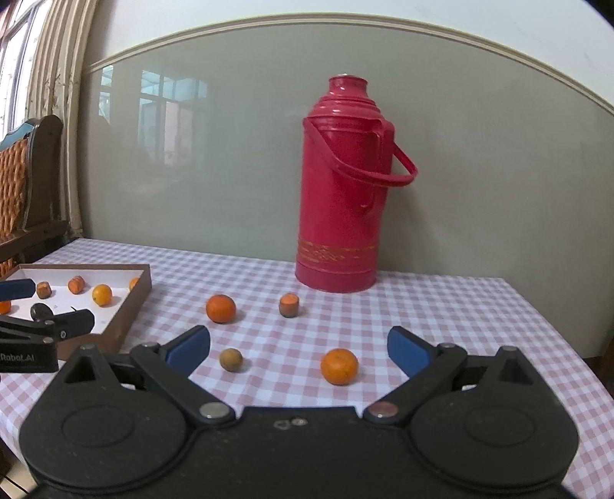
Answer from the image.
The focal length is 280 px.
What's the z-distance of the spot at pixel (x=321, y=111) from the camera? 41.5 cm.
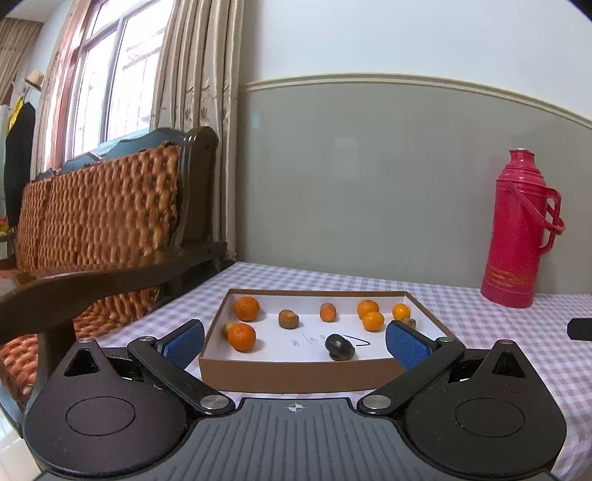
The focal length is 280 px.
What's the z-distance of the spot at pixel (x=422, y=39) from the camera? 56.0 cm.
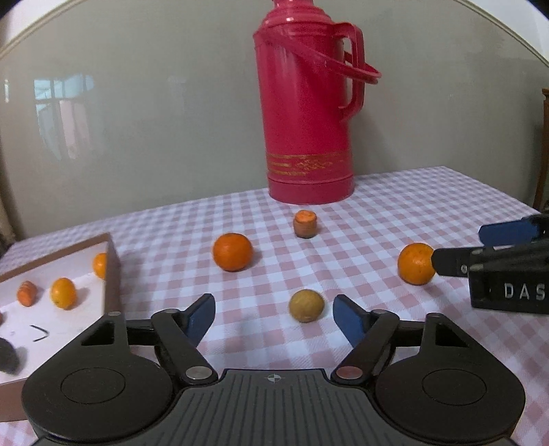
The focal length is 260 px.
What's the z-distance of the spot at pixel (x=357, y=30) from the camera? 25.7 cm.
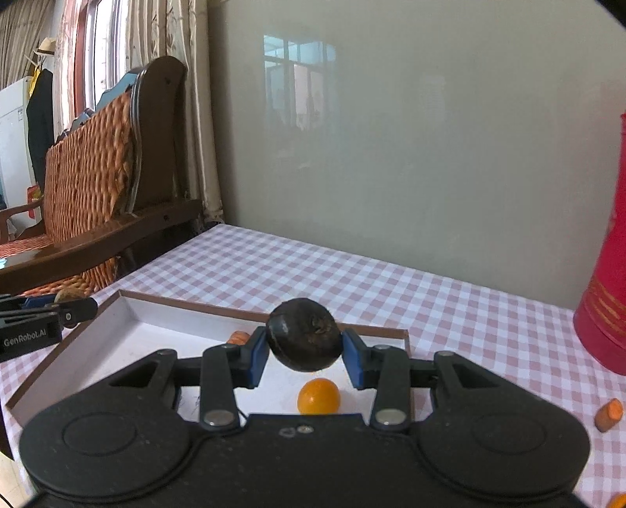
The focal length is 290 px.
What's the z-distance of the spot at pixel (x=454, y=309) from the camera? 33.2 cm.
